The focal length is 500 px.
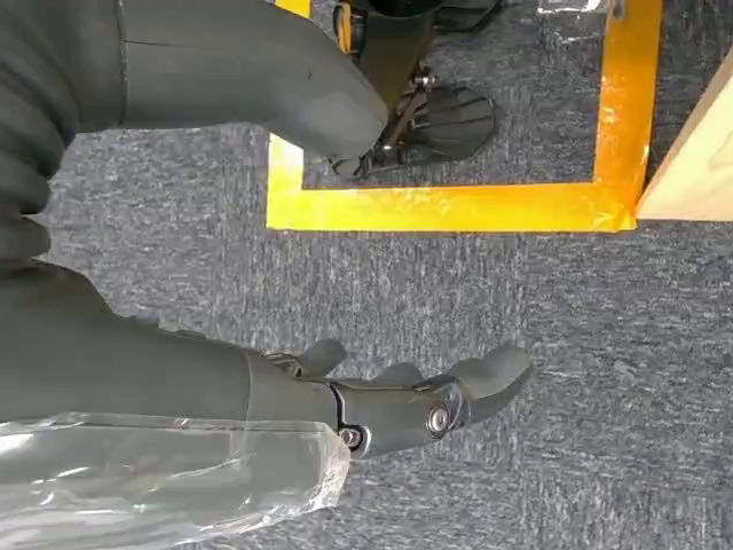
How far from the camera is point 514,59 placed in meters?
0.630

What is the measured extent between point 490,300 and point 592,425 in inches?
7.67

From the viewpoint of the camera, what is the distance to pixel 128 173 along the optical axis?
0.896m

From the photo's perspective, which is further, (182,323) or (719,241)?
(182,323)

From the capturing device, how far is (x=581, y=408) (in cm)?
58.8

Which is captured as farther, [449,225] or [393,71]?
[449,225]

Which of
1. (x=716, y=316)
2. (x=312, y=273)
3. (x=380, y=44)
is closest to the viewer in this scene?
(x=380, y=44)

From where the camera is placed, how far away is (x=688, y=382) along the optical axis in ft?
1.782

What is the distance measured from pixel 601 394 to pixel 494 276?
193 mm

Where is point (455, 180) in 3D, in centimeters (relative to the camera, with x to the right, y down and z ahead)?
(12.0, -12.7, 66.0)

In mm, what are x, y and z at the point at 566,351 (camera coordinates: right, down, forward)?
(248, 94, 597)

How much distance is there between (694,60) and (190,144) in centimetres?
73.5

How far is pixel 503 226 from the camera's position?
63.3 centimetres

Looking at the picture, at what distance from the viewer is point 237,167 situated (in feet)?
2.641

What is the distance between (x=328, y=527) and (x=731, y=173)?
0.666 m

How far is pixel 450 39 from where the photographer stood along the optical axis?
66.6cm

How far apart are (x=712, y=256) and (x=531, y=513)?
379 mm

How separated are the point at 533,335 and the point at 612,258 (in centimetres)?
13.3

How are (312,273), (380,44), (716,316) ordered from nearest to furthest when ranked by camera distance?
1. (380,44)
2. (716,316)
3. (312,273)

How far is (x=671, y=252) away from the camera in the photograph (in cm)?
55.4

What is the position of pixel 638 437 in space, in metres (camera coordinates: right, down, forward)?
(0.322, 0.192, 0.562)

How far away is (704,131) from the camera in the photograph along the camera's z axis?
10.35 inches

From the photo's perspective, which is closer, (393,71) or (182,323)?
(393,71)
